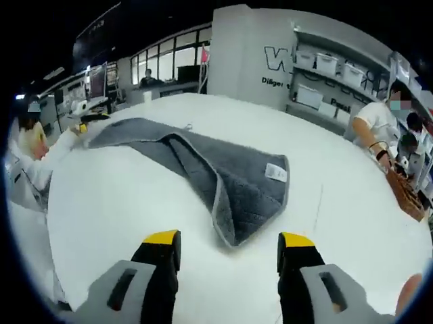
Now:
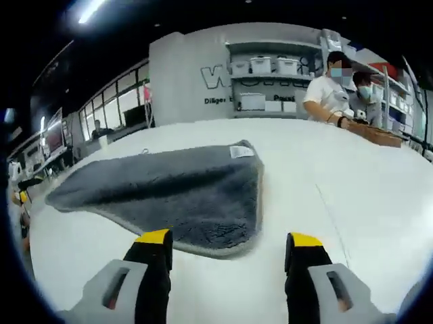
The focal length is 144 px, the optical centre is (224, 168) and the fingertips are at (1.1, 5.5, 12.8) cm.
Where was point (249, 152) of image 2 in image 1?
[283, 177]
